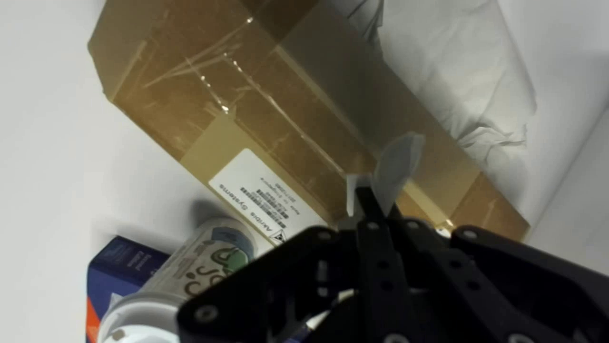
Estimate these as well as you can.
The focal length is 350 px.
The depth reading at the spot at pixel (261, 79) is 18.1cm.
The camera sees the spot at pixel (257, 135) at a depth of 20.1cm.
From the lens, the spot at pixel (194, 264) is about 24.3cm away.
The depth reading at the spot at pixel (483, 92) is 22.2cm.
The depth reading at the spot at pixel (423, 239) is 11.8cm.
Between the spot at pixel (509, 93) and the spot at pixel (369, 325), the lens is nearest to the spot at pixel (369, 325).
